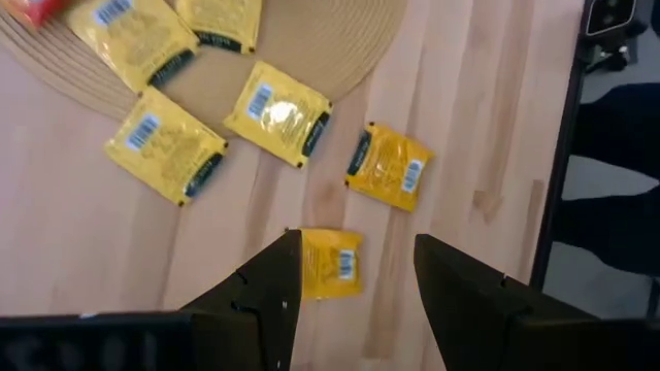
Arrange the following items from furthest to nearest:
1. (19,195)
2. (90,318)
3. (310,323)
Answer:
(310,323), (19,195), (90,318)

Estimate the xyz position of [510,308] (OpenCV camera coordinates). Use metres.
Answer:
(0.033, 0.022, 0.061)

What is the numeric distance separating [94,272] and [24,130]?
116 mm

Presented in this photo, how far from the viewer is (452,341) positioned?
3.17 inches

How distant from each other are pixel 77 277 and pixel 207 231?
101 millimetres

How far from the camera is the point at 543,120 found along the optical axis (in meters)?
0.371

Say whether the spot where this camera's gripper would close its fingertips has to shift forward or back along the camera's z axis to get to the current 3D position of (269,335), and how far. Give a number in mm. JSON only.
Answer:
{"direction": "back", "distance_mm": 40}

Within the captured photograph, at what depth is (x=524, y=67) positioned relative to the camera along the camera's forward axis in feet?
1.178

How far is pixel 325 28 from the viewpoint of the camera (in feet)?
0.972

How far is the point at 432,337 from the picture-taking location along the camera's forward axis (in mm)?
347

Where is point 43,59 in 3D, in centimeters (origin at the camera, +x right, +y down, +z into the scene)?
(-20.9, -9.4, 23.9)

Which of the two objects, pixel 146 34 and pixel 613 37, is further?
pixel 613 37

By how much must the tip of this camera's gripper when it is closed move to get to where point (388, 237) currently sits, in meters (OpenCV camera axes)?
(0.044, 0.029, 0.217)

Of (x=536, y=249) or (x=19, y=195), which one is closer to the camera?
(x=19, y=195)

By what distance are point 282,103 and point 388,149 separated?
10.6cm

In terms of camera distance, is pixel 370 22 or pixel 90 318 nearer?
pixel 90 318

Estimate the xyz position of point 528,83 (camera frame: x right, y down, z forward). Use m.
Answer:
(0.214, -0.114, 0.362)

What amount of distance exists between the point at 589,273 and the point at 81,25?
1940 millimetres

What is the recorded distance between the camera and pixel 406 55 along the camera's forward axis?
0.320 m

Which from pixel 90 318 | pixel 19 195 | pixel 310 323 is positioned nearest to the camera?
pixel 90 318

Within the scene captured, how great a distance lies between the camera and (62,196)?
250 mm

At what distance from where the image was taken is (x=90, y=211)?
255 mm

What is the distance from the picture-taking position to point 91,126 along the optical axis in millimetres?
252

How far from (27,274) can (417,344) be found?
0.343 metres

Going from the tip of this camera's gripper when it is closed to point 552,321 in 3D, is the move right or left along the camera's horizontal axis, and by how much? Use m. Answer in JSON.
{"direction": "right", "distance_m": 0.024}

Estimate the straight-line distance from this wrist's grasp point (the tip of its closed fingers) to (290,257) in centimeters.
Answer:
3.3

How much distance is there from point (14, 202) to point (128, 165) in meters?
0.081
